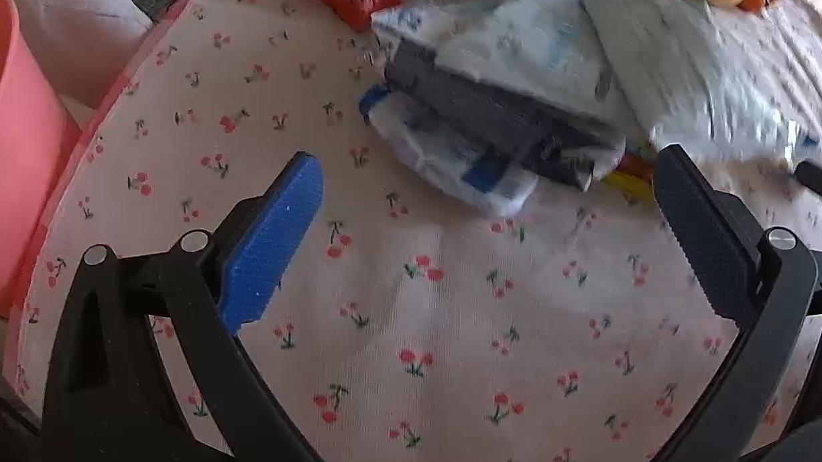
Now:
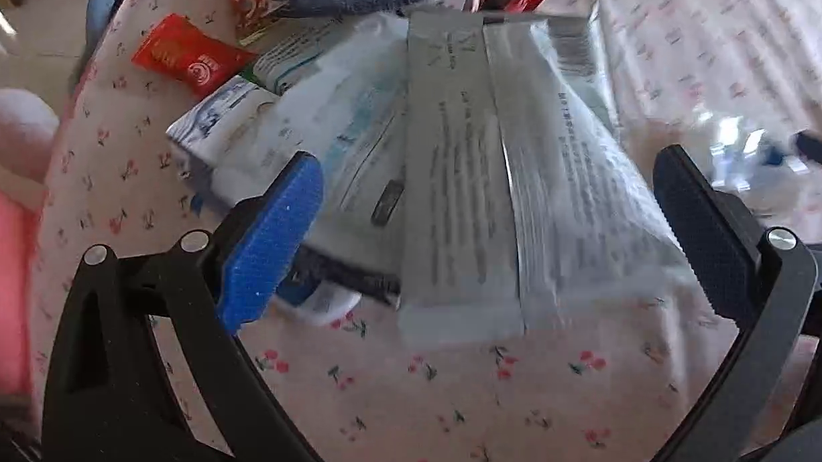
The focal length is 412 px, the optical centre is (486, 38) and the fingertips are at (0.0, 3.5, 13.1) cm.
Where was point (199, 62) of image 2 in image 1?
out of view
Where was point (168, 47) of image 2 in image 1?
out of view
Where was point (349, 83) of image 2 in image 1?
[544, 15]
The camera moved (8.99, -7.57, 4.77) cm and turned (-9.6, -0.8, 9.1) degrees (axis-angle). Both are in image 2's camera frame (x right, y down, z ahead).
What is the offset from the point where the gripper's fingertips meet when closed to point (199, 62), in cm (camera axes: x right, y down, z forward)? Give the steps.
Match in image 1: out of view, so can't triangulate
Depth ≈ 20.7 cm
Right of the camera ≈ -17.6 cm
Down from the camera ≈ 1.5 cm
Offset = (right, down, depth) - fingertips = (-17.6, 1.5, 20.7) - (0.0, 3.5, 13.1) = (-17.6, -2.0, 7.6) cm
If I closed now, would that point be between the fingertips? no
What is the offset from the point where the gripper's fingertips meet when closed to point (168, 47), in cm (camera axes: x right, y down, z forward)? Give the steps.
Match in image 1: out of view, so can't triangulate
Depth ≈ 20.5 cm
Right of the camera ≈ -20.3 cm
Down from the camera ≈ 0.6 cm
Offset = (right, down, depth) - fingertips = (-20.3, 0.6, 20.5) - (0.0, 3.5, 13.1) = (-20.3, -2.9, 7.4) cm
If I closed now, would that point be between the fingertips? no
